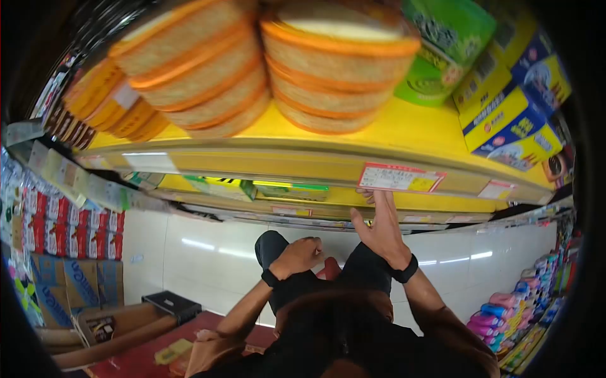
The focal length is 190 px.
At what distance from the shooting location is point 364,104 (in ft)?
0.384

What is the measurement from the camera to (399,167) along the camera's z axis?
158 millimetres

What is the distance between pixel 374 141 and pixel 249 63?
0.395 feet

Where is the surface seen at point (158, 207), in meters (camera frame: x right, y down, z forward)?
(-0.387, 0.064, 0.466)

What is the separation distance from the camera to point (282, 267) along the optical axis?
0.389 meters

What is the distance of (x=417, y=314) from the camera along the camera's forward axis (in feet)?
0.906

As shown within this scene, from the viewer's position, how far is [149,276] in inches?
39.32

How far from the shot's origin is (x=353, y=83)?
9.5 cm

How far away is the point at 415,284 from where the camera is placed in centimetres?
27.3

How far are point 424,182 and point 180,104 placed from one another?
229 mm

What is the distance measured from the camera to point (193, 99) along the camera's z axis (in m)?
0.105

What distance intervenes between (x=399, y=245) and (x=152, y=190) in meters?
0.630

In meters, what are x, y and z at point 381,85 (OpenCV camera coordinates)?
(0.054, -0.060, 0.096)

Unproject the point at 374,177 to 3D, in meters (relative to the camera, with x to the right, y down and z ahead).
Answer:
(0.078, -0.008, 0.174)

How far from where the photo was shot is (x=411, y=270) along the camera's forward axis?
28.5cm

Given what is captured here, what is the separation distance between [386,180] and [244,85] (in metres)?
0.153
